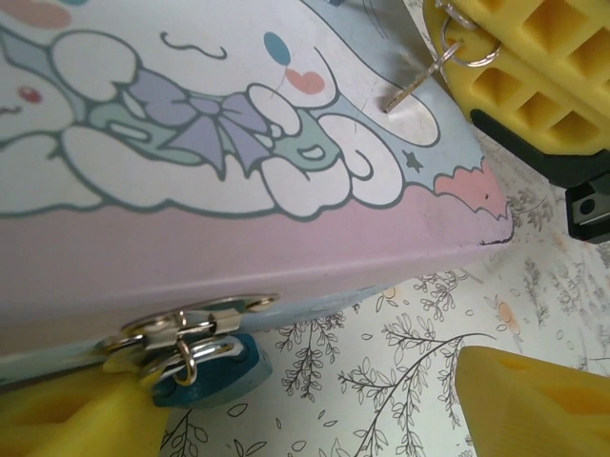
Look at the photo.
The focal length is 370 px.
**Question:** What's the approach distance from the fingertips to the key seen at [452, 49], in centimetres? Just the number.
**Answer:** 3.8

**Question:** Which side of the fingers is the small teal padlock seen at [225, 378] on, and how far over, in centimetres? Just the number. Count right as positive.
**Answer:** -2.1

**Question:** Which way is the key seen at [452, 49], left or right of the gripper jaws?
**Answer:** right

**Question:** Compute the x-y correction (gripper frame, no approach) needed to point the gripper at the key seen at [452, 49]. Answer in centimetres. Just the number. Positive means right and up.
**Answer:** [3.6, 7.2]

